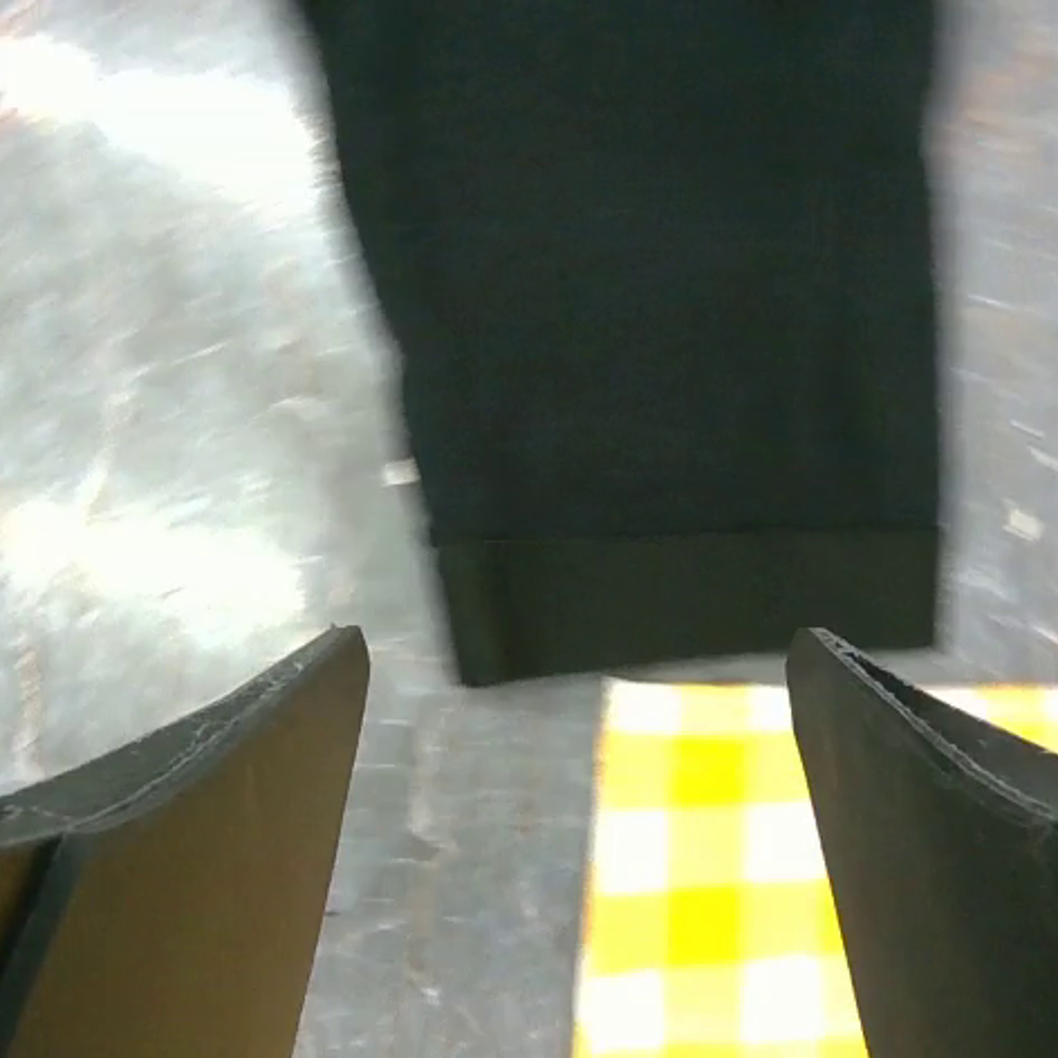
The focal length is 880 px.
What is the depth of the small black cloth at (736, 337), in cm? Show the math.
Actual size ≈ 16.7 cm
Endpoints: (396, 341), (934, 336)
Apparent size = sqrt((934 - 396)^2 + (341 - 336)^2) = 538 px
Distance = focal length * actual size / apparent size = 880 * 16.7 / 538 = 27.3 cm
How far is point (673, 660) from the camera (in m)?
0.27
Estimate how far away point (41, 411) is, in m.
0.23
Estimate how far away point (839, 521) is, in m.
0.28
